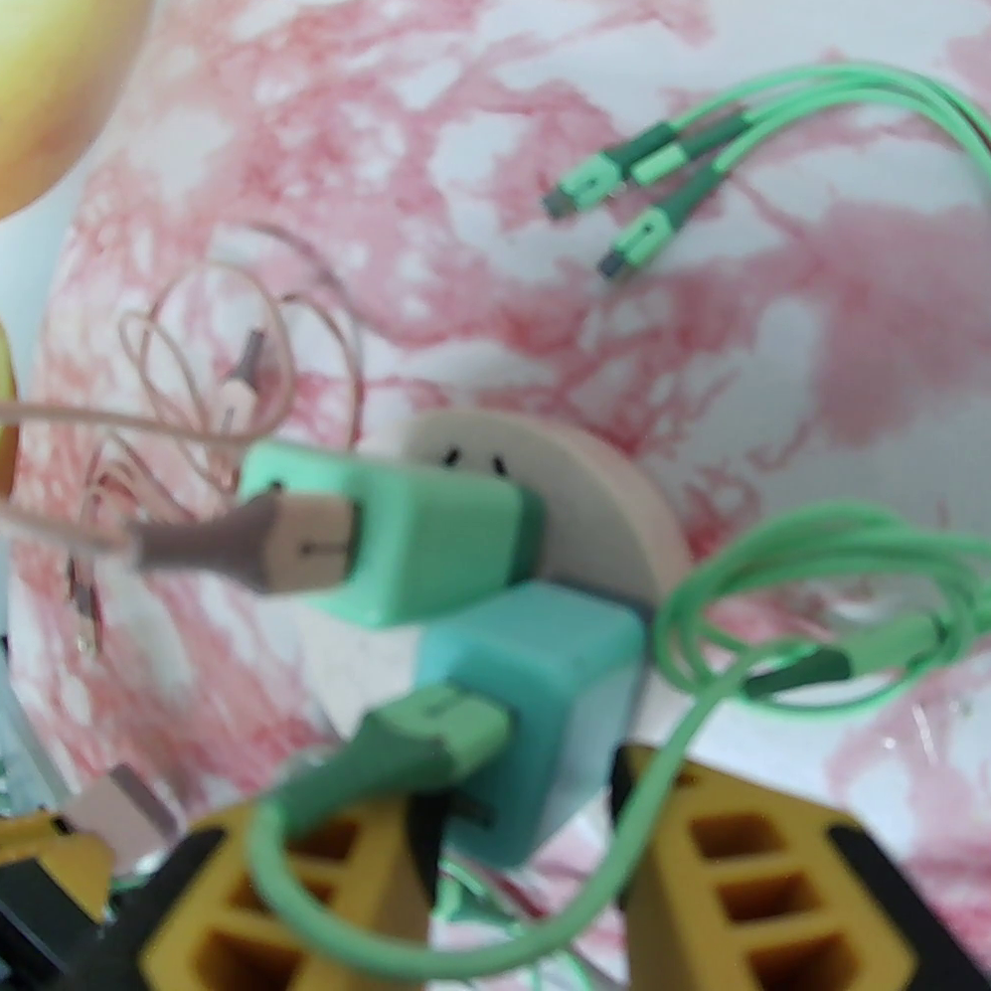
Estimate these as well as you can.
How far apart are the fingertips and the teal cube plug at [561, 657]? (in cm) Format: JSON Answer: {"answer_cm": 2.1}
